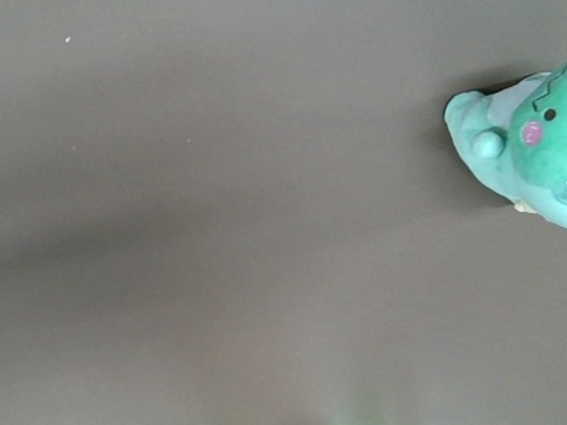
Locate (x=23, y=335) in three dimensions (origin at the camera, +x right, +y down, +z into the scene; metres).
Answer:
(-0.294, 0.139, 0.603)

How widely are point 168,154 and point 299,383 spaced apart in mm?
314

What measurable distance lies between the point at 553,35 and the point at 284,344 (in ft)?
1.321

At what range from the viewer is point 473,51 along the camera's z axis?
0.535m

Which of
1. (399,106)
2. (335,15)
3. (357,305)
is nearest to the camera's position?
(335,15)

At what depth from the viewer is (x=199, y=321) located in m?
0.616

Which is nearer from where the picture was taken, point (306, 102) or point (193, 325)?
point (306, 102)

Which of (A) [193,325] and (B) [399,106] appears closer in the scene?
(B) [399,106]

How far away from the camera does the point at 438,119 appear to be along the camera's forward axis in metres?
0.556

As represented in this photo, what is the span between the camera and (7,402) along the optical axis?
0.635 meters

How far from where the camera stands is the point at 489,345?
66.4 cm

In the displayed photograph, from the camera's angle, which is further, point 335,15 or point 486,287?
point 486,287

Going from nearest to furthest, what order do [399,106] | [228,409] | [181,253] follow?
[399,106], [181,253], [228,409]

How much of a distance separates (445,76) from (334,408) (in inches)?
15.74

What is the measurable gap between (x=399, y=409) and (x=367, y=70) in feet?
1.346

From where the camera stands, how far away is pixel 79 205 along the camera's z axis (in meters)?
0.553

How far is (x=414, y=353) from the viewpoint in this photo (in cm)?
65.8

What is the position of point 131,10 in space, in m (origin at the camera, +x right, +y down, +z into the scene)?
(-0.133, -0.174, 0.493)

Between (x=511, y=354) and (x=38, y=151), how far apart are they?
57.0 centimetres

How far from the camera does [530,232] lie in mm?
611

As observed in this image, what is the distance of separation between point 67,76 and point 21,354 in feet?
1.063

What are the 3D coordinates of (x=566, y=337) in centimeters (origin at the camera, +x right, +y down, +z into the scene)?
(32.7, 14.6, 66.8)

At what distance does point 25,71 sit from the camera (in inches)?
19.75
